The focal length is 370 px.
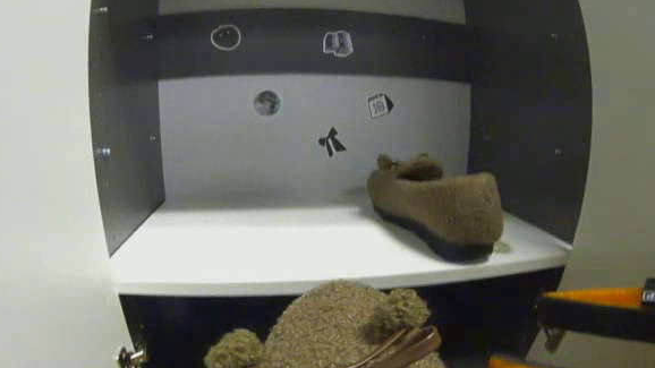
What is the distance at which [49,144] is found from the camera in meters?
0.169

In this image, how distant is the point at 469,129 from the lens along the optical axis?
577mm

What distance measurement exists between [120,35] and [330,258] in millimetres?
348

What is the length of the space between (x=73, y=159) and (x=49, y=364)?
153 millimetres

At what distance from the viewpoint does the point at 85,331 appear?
0.187 meters

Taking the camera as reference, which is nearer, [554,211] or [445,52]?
[554,211]

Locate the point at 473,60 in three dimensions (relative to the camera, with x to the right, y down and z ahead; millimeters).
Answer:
(248, -232, 538)

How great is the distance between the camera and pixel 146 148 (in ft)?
1.405

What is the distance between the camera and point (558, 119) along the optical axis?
0.368m

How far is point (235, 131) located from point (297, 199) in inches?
5.79

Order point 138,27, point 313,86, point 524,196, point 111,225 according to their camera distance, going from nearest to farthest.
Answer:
point 111,225 < point 138,27 < point 524,196 < point 313,86

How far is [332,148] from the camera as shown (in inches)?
21.54

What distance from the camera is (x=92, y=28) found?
24.6cm

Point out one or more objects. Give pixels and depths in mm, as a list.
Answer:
- open shoe cabinet [333, 251]: 336 mm

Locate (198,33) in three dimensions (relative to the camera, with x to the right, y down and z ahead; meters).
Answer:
(-0.180, -0.259, 0.473)

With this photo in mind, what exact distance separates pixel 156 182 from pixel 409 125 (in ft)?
1.303

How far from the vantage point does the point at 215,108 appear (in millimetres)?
504

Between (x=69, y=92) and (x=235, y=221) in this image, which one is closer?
(x=69, y=92)
